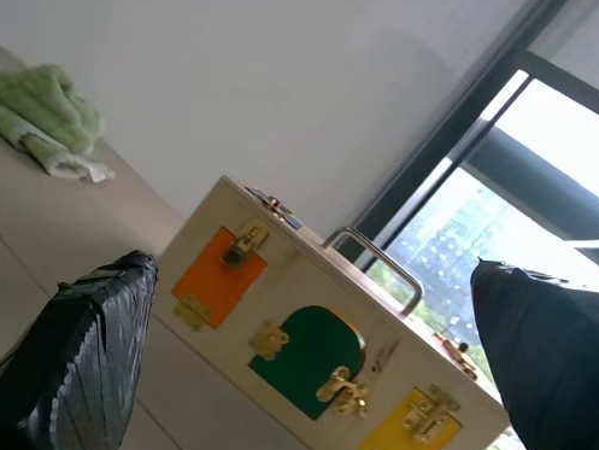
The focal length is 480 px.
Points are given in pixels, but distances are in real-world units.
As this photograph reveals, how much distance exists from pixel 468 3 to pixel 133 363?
43.21 inches

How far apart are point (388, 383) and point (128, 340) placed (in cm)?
31.4

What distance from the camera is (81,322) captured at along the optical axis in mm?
64

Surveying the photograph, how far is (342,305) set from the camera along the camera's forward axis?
364mm

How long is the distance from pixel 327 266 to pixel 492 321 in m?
0.272

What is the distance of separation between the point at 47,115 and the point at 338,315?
13.99 inches

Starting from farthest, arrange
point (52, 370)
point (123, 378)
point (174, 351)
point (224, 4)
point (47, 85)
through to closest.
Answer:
1. point (224, 4)
2. point (47, 85)
3. point (174, 351)
4. point (123, 378)
5. point (52, 370)

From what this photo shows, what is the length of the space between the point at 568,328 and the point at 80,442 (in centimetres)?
7.3

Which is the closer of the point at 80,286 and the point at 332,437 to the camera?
the point at 80,286

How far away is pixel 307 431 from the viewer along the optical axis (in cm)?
36.6

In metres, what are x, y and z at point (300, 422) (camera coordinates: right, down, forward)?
(0.001, 0.154, 0.366)

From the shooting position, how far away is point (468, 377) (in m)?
0.362

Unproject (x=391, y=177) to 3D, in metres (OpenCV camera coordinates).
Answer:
(0.205, -0.105, 1.092)

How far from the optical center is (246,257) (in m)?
0.366

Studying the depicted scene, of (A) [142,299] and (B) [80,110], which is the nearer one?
(A) [142,299]

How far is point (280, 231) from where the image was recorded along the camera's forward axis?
36.6 centimetres

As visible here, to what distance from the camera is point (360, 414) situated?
1.191 ft

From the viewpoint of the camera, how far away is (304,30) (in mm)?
886

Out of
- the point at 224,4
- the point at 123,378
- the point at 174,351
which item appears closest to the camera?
the point at 123,378

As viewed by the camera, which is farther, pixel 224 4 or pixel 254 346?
pixel 224 4

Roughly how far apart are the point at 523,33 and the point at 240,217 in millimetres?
947

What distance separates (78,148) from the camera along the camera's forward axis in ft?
1.620

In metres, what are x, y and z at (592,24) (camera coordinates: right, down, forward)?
(0.655, -0.449, 1.121)
